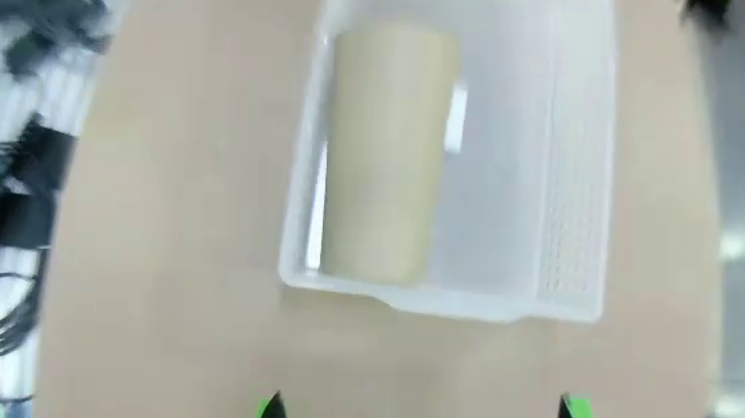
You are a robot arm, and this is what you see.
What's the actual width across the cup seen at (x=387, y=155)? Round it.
about 7 cm
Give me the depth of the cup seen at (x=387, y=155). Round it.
about 28 cm
